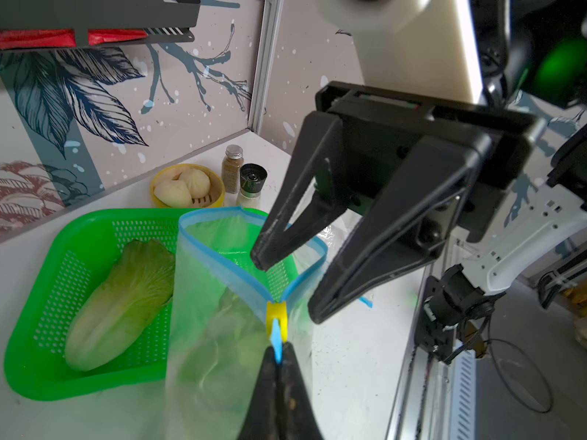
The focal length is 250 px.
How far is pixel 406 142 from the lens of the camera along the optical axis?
114 mm

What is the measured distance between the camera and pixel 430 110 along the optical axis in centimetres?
11.3

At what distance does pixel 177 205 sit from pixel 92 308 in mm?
230

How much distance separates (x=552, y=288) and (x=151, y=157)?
1.11m

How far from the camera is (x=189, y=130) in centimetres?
74.6

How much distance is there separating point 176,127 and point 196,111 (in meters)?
0.08

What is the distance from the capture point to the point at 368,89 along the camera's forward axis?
0.14 m

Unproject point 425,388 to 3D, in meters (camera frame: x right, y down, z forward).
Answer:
(0.238, 0.288, 0.476)

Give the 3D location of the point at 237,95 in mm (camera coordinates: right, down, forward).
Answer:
(-203, -420, 869)

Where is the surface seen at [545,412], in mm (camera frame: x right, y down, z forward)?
(470, 338, 507)

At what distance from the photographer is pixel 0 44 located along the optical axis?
0.24 m

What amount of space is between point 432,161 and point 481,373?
61.0 centimetres

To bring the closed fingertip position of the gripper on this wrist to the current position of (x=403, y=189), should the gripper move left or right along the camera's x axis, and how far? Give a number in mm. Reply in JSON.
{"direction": "right", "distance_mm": 51}

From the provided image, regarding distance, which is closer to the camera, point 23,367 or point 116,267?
point 23,367

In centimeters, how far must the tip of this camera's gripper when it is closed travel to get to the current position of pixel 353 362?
43.3

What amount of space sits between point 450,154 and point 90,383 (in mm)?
383

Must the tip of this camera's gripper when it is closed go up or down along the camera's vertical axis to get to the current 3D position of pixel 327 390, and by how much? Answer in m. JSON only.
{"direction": "down", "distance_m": 0.217}

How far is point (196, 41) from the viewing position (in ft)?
2.07

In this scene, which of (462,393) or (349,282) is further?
(462,393)

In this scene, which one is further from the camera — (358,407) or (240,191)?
(240,191)

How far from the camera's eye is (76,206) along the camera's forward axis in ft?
1.74

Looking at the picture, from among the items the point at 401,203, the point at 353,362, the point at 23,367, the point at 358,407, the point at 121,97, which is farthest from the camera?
the point at 121,97

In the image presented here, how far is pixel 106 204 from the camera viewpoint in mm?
534

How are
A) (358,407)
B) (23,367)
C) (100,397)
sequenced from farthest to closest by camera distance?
(358,407), (100,397), (23,367)

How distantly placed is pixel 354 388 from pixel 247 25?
92.0cm

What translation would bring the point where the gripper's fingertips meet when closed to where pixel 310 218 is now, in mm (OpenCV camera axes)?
(17, -50, 53)

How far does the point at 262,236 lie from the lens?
121 millimetres
